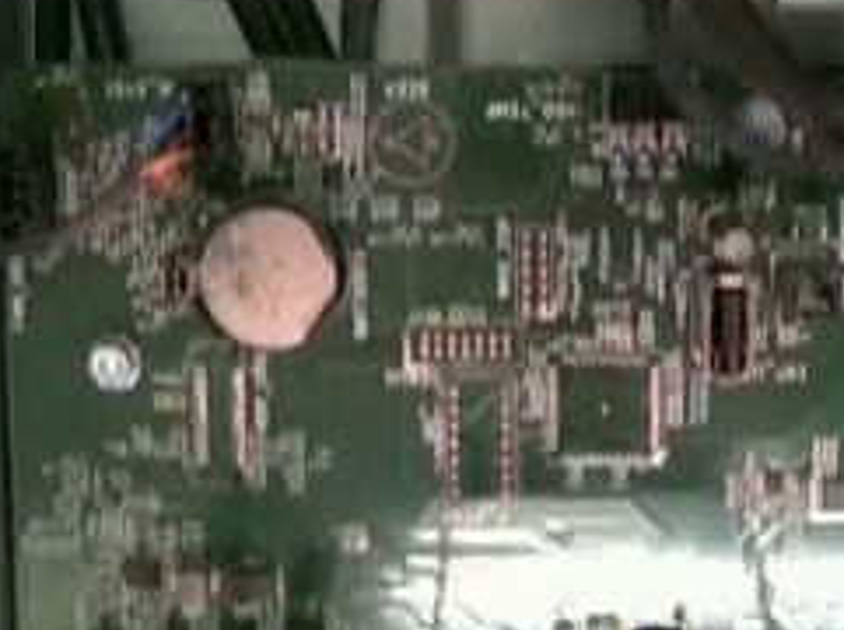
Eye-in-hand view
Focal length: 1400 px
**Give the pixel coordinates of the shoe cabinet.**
I don't see the shoe cabinet anywhere in the frame.

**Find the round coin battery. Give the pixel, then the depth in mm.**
(271, 274), 198 mm

